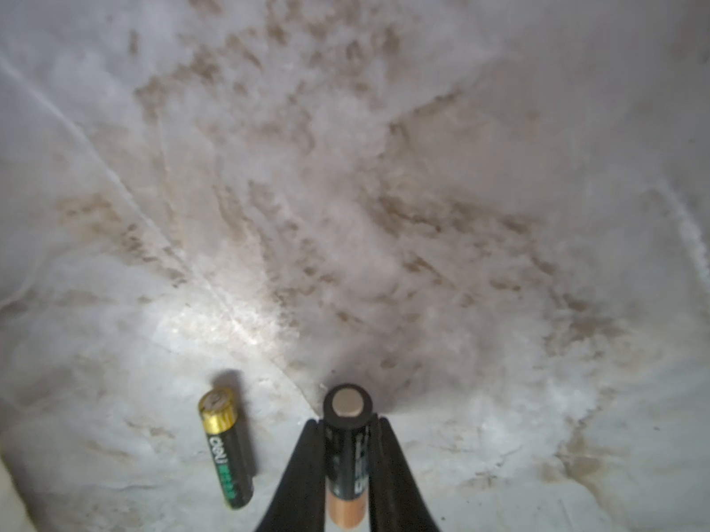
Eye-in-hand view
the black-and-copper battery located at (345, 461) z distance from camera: 8.4 cm.
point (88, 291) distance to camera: 8.4 cm.
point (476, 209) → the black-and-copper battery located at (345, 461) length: 7.4 cm.
